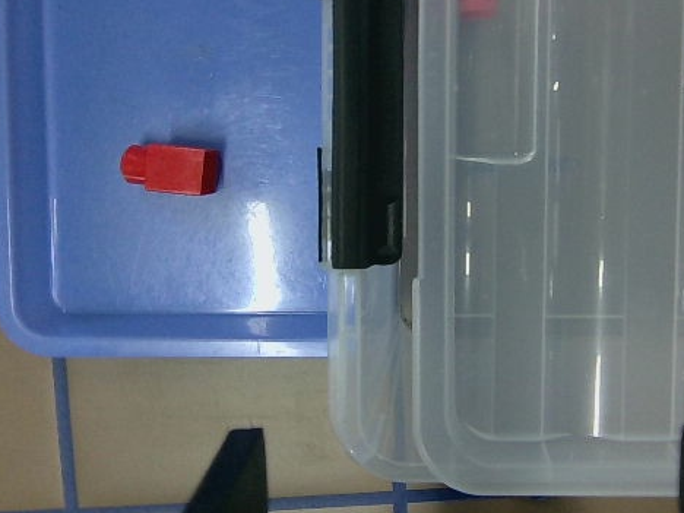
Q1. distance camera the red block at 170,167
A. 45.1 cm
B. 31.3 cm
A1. A.

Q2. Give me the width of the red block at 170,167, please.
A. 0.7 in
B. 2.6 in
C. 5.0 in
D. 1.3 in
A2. D.

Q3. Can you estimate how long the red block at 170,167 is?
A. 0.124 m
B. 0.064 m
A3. B.

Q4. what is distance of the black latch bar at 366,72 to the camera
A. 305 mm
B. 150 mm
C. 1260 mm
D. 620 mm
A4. A.

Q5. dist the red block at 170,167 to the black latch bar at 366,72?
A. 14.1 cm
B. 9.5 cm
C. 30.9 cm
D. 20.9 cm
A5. D.

